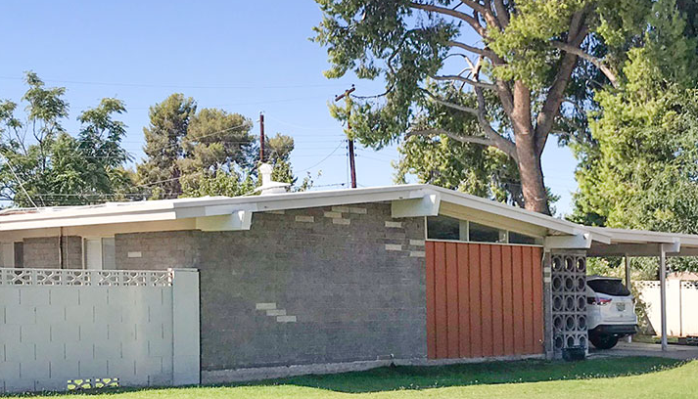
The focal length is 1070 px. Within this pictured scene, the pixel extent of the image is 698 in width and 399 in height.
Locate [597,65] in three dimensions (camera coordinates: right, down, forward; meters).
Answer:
(7.88, -4.27, 34.17)

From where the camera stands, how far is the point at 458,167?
137ft

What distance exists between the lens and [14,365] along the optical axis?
570 inches

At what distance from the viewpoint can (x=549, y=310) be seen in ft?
72.8

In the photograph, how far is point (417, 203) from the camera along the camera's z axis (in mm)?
18847

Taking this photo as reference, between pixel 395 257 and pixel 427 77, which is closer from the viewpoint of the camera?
pixel 395 257

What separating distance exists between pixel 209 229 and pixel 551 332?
29.0 feet

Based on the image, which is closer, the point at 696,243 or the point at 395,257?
the point at 395,257

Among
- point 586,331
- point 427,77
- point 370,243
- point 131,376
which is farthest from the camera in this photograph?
point 427,77

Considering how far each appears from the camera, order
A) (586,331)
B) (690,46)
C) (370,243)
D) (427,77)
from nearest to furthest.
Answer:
(370,243)
(586,331)
(690,46)
(427,77)

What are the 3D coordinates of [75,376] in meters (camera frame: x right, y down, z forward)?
(-3.87, 2.50, 15.14)

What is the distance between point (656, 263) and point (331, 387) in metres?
18.7

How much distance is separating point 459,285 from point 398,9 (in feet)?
60.1

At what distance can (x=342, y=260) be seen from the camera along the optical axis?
18338 millimetres

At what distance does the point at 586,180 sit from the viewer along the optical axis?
117 ft

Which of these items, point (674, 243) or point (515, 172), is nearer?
point (674, 243)

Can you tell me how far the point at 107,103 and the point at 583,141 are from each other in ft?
60.4

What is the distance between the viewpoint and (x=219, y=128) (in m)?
68.5

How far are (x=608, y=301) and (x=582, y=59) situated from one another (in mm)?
14975

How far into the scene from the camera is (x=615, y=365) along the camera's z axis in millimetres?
20383

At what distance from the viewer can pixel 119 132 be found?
141ft

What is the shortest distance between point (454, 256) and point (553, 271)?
11.0 feet

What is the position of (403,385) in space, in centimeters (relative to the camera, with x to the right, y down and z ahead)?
(86, 292, 1679)
